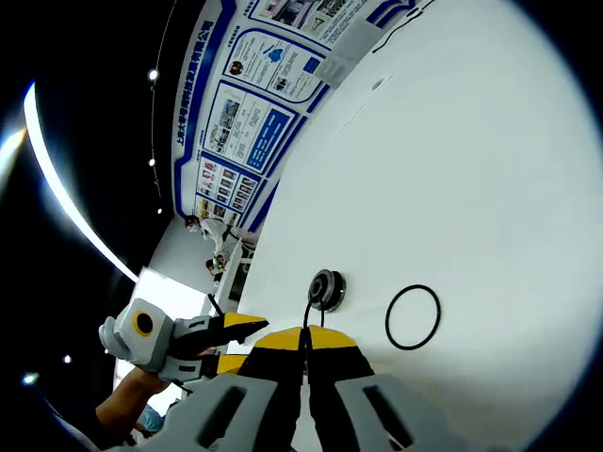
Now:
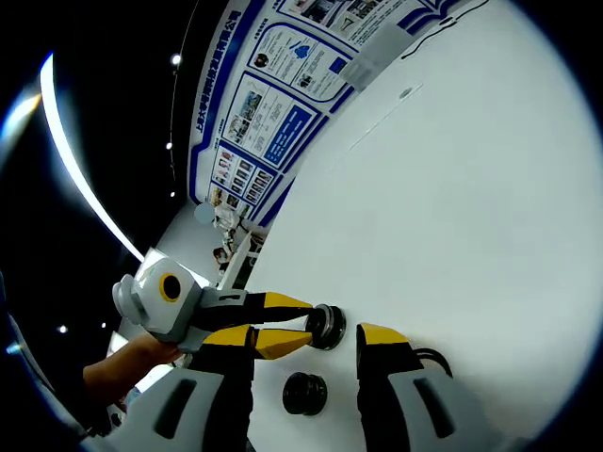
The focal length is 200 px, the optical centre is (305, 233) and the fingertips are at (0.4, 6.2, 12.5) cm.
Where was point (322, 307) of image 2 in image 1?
[324, 272]
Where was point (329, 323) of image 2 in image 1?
[331, 286]
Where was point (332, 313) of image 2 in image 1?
[333, 276]
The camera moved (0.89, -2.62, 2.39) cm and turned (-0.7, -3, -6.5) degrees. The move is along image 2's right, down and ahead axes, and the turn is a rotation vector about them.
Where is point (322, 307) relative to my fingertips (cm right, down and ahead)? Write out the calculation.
Same point in image 1: (324, 272)
Lens distortion: too large to triangulate
Depth ≈ 17.2 cm
Right of the camera ≈ 1.6 cm
Down from the camera ≈ 6.7 cm
Offset = (right, down, depth) − fingertips = (1.6, 6.7, 17.2) − (0.4, 6.2, 12.5) = (1.2, 0.5, 4.7) cm
If I closed now, would that point be between the fingertips? no
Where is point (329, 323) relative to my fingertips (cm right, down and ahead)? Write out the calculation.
Same point in image 1: (331, 286)
Lens distortion: too large to triangulate
Depth ≈ 15.4 cm
Right of the camera ≈ 2.0 cm
Down from the camera ≈ 7.6 cm
Offset = (right, down, depth) − fingertips = (2.0, 7.6, 15.4) − (0.4, 6.2, 12.5) = (1.6, 1.4, 2.9) cm
If I closed now, would that point be between the fingertips? no
